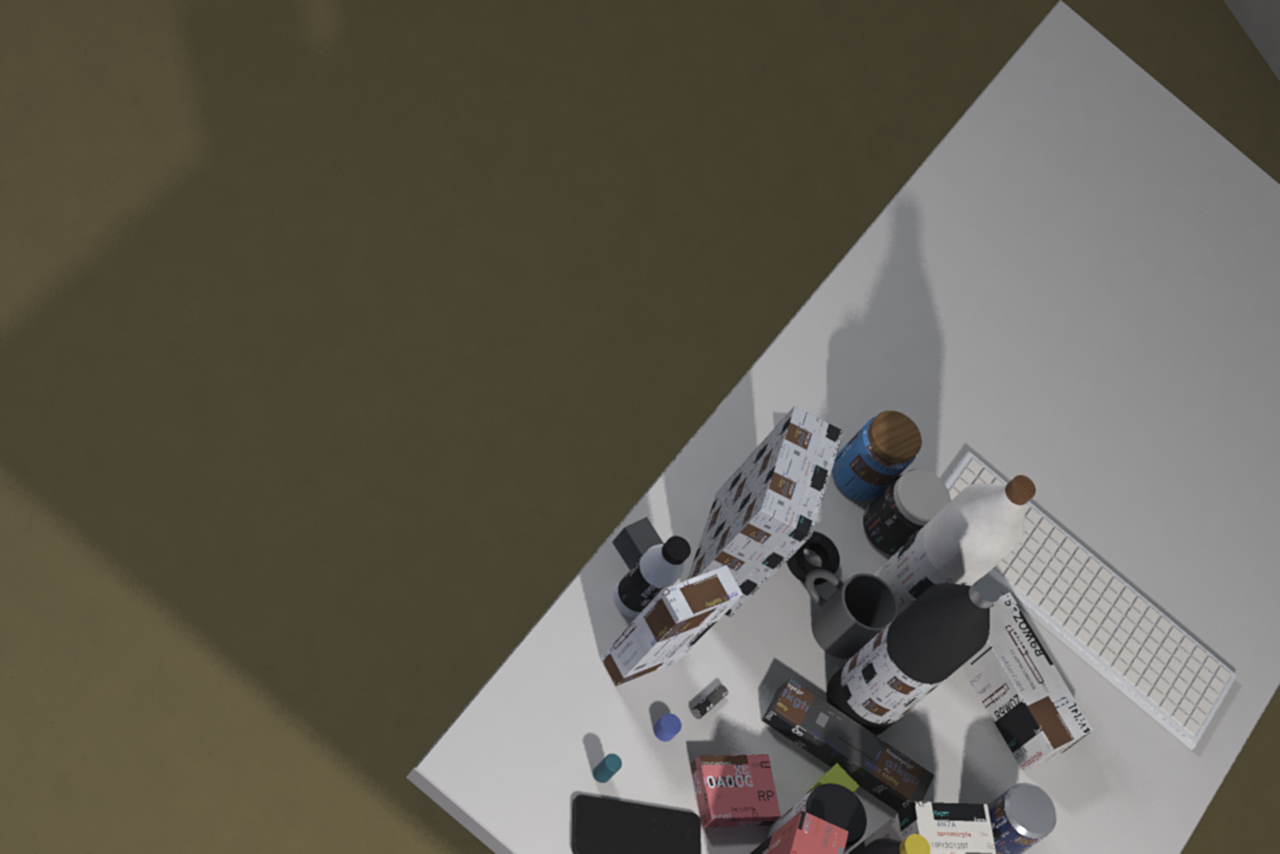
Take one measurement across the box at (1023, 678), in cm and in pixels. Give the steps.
True span: about 9.4 cm
Edges: (983, 703), (1052, 662)
Span in the image = sqrt((1052 - 983)^2 + (703 - 662)^2) = 80 px
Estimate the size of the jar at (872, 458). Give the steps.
True span: about 12.3 cm
Edges: (841, 490), (911, 420)
Span in the image = sqrt((911 - 841)^2 + (490 - 420)^2) = 99 px
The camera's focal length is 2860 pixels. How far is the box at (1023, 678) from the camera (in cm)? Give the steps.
Depth = focal length * true span / span in the image = 2860 * 9.4 / 80 = 336.1 cm
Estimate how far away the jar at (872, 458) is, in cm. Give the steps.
Depth = focal length * true span / span in the image = 2860 * 12.3 / 99 = 355.3 cm
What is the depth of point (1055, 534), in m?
3.53
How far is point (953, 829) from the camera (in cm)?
308.7
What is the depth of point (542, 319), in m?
4.53
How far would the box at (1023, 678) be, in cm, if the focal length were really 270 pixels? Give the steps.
Depth = focal length * true span / span in the image = 270 * 9.4 / 80 = 31.7 cm
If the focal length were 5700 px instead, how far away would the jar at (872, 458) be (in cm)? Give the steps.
Depth = focal length * true span / span in the image = 5700 * 12.3 / 99 = 708.2 cm
